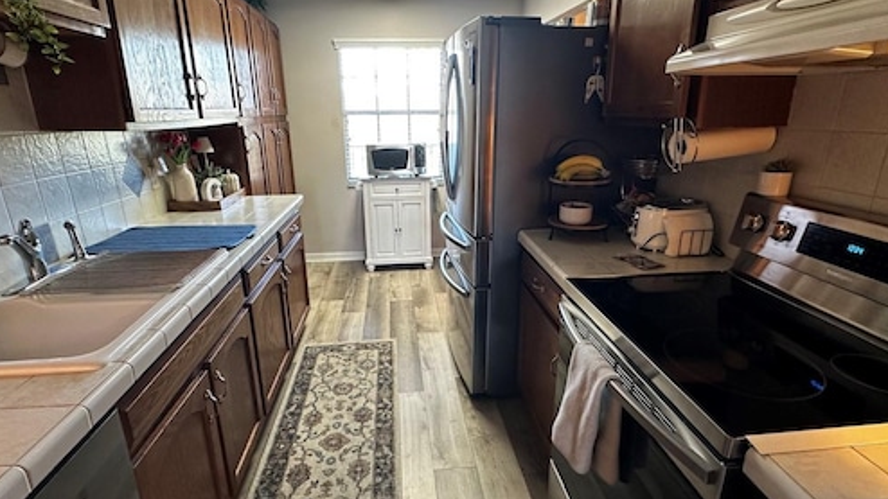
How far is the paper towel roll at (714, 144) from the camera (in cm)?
146.9
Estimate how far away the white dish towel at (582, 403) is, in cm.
121.8
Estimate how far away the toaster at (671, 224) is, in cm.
168.6
